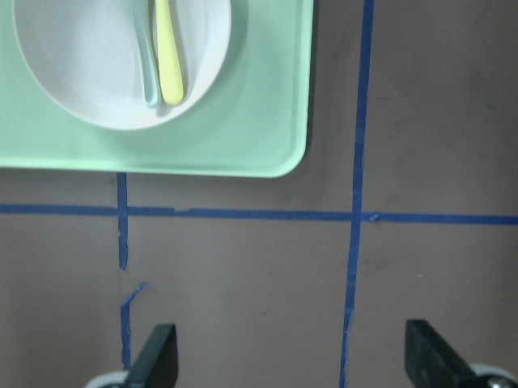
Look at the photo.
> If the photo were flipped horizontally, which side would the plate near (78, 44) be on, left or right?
right
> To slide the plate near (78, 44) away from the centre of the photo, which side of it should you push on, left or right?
right
